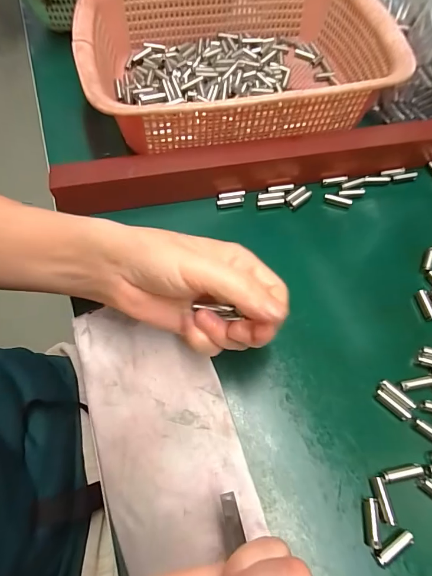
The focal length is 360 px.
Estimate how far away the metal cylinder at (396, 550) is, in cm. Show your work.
Endpoints: (377, 562), (411, 533)
True span: about 2.6 cm
Apparent span = sqrt((411 - 377)^2 + (562 - 533)^2) = 45 px
Distance = focal length * true span / apparent span = 360 * 2.6 / 45 = 20.8 cm
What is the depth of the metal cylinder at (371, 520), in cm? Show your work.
Endpoints: (370, 497), (373, 550)
True span: about 3.1 cm
Apparent span = sqrt((373 - 370)^2 + (550 - 497)^2) = 53 px
Distance = focal length * true span / apparent span = 360 * 3.1 / 53 = 21.1 cm
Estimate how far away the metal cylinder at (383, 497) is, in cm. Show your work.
Endpoints: (376, 475), (389, 525)
True span: about 3.1 cm
Apparent span = sqrt((389 - 376)^2 + (525 - 475)^2) = 52 px
Distance = focal length * true span / apparent span = 360 * 3.1 / 52 = 21.5 cm
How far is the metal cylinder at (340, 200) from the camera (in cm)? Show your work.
Endpoints: (323, 196), (352, 205)
True span: about 2.8 cm
Apparent span = sqrt((352 - 323)^2 + (205 - 196)^2) = 30 px
Distance = focal length * true span / apparent span = 360 * 2.8 / 30 = 33.6 cm
